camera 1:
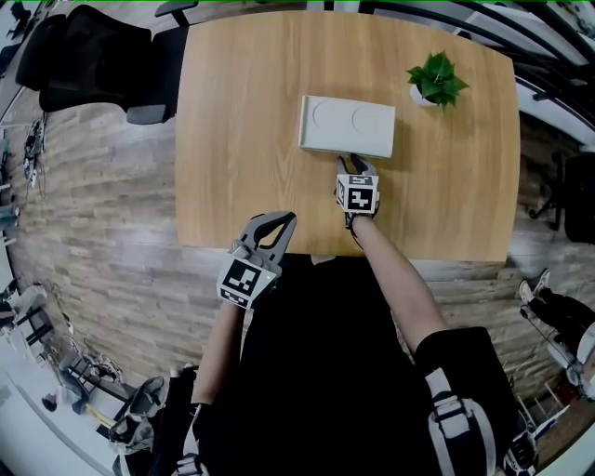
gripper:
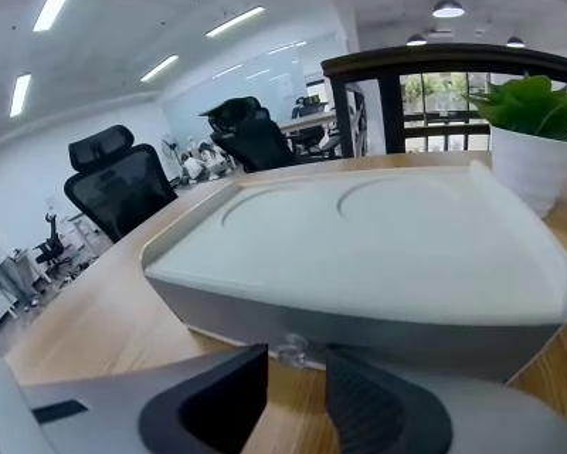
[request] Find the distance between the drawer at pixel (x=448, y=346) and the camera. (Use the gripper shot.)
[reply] The camera is 6.6 cm from the drawer at pixel (x=448, y=346).
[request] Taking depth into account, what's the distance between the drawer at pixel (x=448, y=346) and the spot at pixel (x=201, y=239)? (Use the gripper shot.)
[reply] About 17.1 cm apart.
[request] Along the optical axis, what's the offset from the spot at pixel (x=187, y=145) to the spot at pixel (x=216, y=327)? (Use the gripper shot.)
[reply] Approximately -516.5 cm.
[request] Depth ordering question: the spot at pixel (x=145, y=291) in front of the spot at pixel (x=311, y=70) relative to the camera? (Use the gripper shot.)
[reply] yes
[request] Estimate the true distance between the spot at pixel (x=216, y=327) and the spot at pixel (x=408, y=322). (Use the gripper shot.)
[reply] Around 13.1 cm.
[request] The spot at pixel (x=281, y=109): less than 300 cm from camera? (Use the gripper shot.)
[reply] no
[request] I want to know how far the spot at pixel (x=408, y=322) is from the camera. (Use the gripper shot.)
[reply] 6.8 cm or so.
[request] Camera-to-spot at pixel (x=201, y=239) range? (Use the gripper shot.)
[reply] 16.6 cm.
